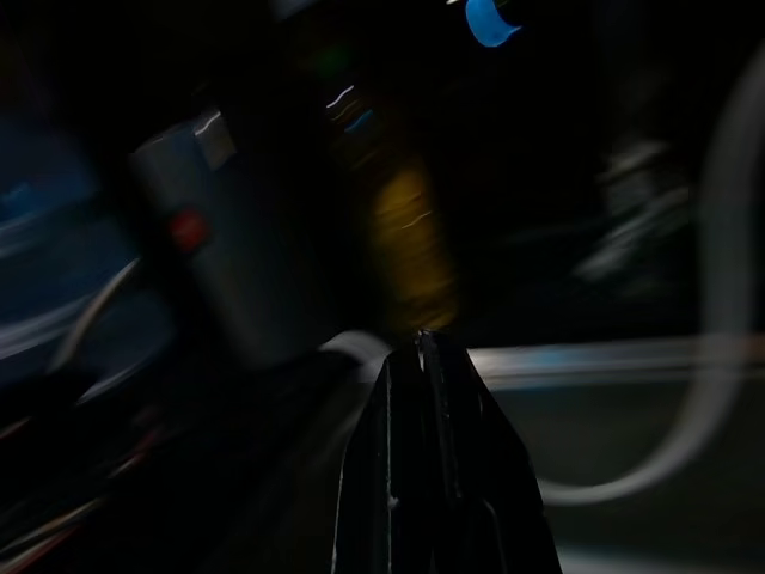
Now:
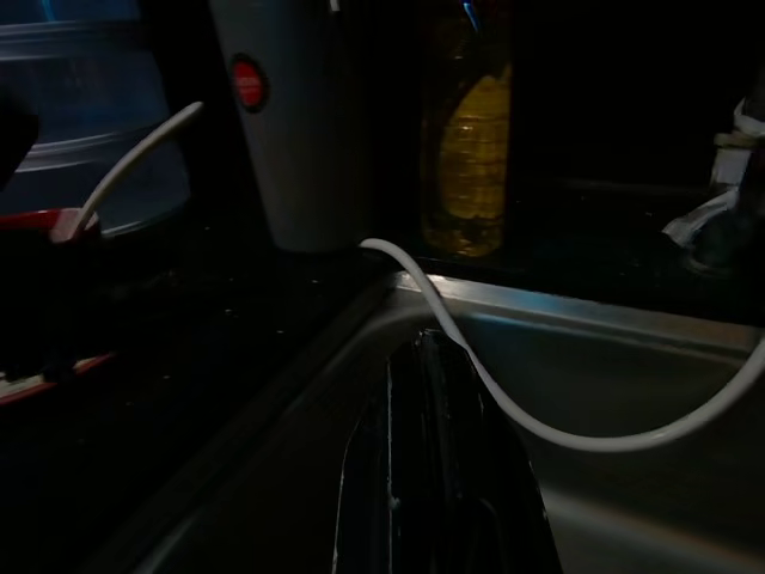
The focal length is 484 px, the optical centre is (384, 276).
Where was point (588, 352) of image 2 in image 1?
[560, 397]
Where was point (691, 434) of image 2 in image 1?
[680, 458]
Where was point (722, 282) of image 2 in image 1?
[663, 299]
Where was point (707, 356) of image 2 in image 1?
[670, 375]
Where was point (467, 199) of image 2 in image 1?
[413, 278]
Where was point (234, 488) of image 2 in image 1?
out of view
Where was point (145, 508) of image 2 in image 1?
out of view
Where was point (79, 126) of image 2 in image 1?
[58, 297]
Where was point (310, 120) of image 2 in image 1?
[250, 245]
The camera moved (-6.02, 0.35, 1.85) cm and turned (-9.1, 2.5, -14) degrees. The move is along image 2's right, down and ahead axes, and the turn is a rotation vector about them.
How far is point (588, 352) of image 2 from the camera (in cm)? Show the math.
In image 1: (560, 397)
Lens distortion: small
Corrected for the turn = (560, 397) rotated by (9.1, -2.5, 14) degrees = (508, 352)
Parallax in x = 508 − 588 = -80 px
Pixels from centre = 508 − 384 = 124 px
Depth = (focal length × move right − pixels from centre × move ahead) ÷ parallax = (484 × (-6.02) − 124 × 1.85) ÷ (-80) = (-2913.68 − 229.4) ÷ (-80) = -3143.08 ÷ (-80) = 39.3 cm
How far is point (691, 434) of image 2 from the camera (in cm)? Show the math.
In image 1: (680, 458)
Lens distortion: small
Corrected for the turn = (680, 458) rotated by (9.1, -2.5, 14) degrees = (598, 430)
Parallax in x = 598 − 691 = -93 px
Pixels from centre = 598 − 384 = 214 px
Depth = (focal length × move right − pixels from centre × move ahead) ÷ parallax = (484 × (-6.02) − 214 × 1.85) ÷ (-93) = (-2913.68 − 395.9) ÷ (-93) = -3309.58 ÷ (-93) = 35.6 cm
